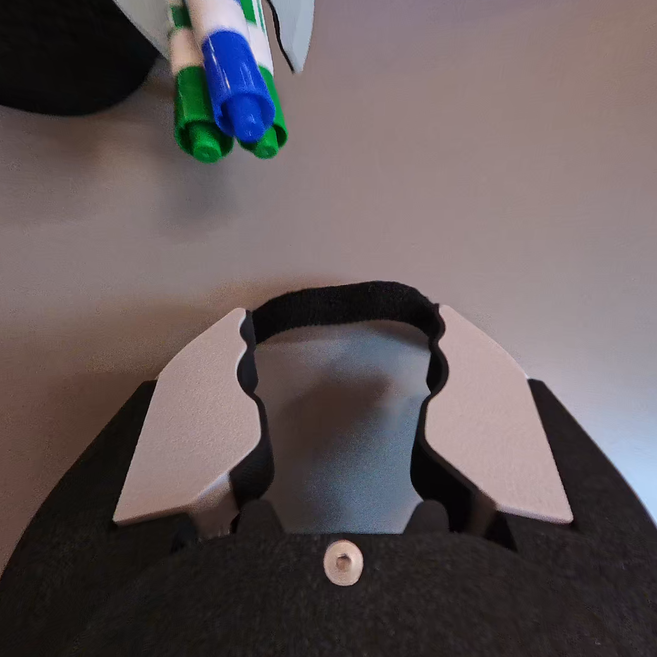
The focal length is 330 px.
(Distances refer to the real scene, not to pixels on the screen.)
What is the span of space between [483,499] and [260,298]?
0.14 meters

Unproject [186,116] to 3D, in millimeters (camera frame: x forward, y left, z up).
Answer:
(105, 44, 65)

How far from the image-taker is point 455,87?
20.2 cm

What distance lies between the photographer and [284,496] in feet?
0.49

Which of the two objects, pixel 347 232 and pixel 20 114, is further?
pixel 20 114

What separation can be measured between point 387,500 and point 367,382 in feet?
0.18

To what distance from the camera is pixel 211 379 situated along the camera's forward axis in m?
0.09

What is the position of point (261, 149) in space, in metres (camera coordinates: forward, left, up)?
(0.120, 0.023, 0.063)

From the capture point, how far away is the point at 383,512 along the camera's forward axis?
14.8cm

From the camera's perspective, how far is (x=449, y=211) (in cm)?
18.2

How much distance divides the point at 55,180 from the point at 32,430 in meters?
0.13

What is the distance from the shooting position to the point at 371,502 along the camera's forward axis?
14.9 cm

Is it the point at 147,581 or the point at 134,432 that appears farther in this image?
the point at 134,432

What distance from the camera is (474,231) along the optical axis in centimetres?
17.9

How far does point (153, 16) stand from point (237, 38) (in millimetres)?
73

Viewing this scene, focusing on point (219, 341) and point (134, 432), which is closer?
point (134, 432)

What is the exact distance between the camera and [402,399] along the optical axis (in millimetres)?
160
